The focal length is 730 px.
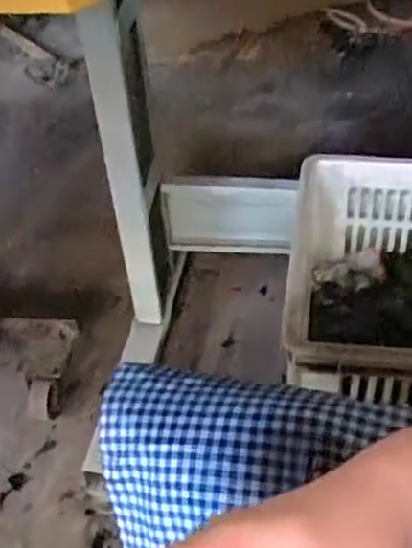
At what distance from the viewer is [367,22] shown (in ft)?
6.497

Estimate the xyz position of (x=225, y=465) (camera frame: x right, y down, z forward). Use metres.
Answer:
(0.012, 0.117, 0.445)

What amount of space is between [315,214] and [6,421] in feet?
1.797

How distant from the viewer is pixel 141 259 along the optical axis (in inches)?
41.26

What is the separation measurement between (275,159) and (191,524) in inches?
50.23

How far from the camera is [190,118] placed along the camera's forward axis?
1461 millimetres

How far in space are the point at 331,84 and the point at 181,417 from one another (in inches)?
47.45

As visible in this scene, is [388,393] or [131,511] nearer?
[131,511]

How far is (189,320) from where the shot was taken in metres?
1.193

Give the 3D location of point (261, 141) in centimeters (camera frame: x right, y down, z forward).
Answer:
(12.0, -28.7, 156.8)

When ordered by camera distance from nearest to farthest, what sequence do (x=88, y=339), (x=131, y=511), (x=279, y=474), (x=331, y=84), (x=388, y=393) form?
(x=279, y=474)
(x=131, y=511)
(x=388, y=393)
(x=88, y=339)
(x=331, y=84)

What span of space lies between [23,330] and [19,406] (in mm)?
128

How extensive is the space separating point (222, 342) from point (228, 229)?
0.216 m

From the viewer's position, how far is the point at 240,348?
1.231m

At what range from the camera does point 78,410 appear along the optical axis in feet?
3.644

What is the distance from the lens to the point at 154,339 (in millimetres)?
1166

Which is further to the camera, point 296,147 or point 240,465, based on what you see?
point 296,147

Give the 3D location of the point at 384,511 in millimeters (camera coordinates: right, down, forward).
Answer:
(73, 96, 295)

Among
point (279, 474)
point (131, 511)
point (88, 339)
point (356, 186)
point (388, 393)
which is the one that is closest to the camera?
point (279, 474)

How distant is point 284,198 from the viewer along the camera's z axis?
1.050 meters

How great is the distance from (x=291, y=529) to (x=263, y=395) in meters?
0.190

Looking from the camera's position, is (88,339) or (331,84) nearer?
(88,339)

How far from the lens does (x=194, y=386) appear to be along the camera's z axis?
1.617ft
